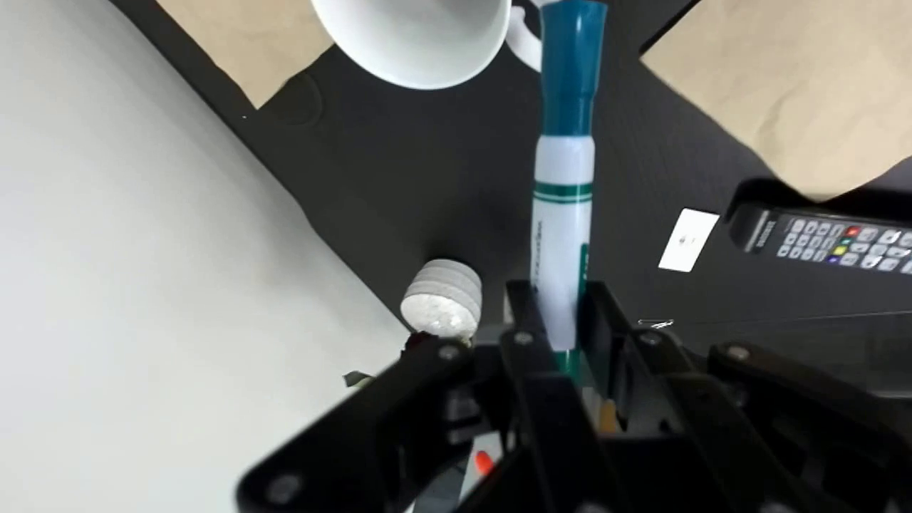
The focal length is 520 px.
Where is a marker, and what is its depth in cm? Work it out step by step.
Location: (562, 167)
Edge pixels: (534, 174), (593, 176)
Span in the image = sqrt((593 - 534)**2 + (176 - 174)**2) = 59 px
True span ~ 1.7 cm
Depth = focal length * true span / span in the image = 520 * 1.7 / 59 = 15.0 cm
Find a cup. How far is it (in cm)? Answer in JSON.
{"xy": [421, 43], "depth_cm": 26.1}
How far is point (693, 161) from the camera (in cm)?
36.4
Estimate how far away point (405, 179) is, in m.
0.449
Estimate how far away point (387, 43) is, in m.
0.255
